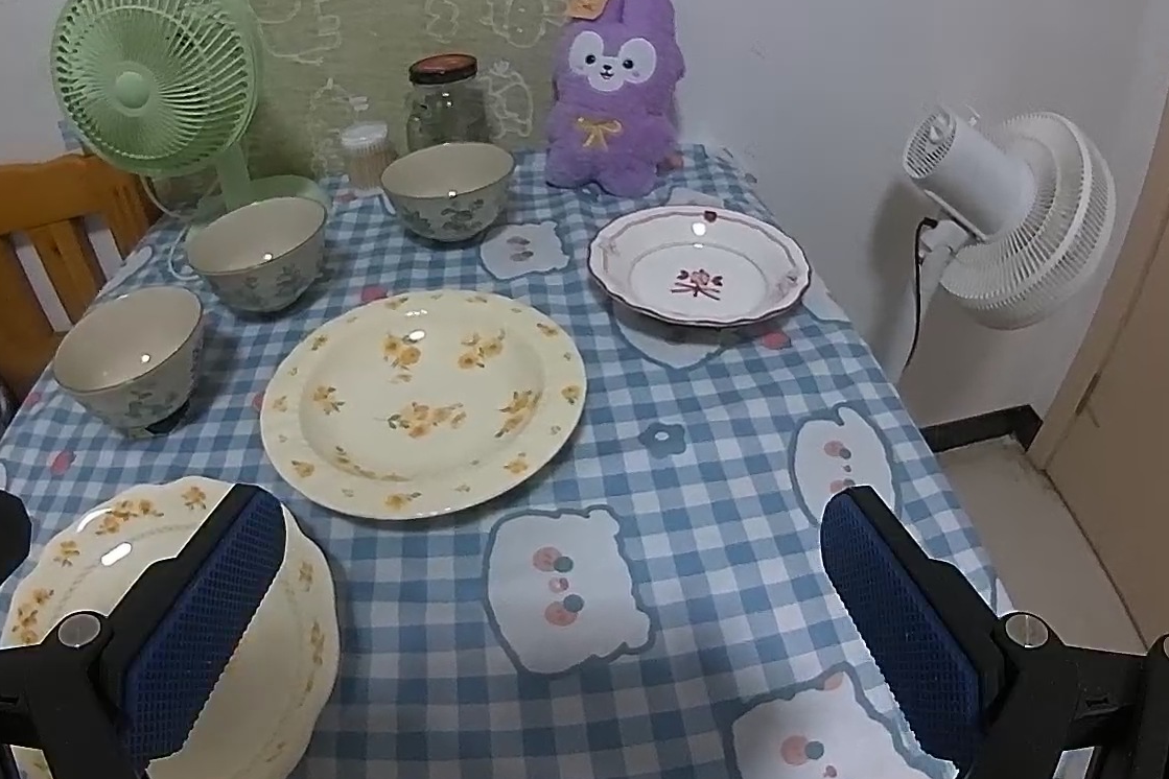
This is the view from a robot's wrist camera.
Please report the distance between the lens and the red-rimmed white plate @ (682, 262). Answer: 21.3 inches.
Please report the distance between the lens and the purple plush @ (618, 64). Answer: 24.2 inches.
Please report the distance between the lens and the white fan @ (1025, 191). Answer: 23.8 inches.
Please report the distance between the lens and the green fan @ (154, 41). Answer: 16.6 inches.
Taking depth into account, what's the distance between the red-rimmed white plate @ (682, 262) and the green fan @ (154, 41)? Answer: 19.2 inches.
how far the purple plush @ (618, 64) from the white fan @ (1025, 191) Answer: 19.9 inches.
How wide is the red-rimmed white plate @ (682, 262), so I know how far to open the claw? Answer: 6.9 inches.
